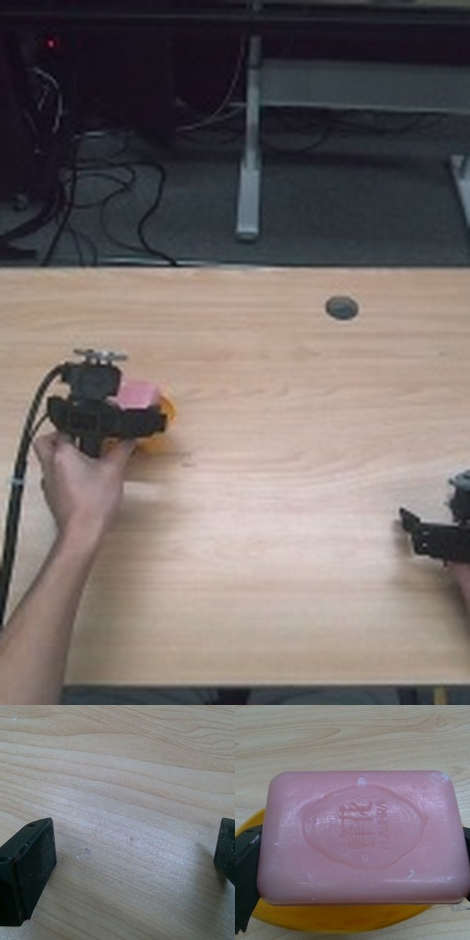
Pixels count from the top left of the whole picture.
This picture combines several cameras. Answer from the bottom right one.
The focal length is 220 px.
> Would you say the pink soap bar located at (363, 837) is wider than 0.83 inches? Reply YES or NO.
YES
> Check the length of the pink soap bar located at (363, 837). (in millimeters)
74 millimeters
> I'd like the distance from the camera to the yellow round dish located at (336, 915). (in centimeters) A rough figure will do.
10 centimeters
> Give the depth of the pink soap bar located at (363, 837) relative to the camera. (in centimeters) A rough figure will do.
8 centimeters
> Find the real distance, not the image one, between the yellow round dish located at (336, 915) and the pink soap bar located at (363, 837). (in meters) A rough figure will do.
0.05 meters
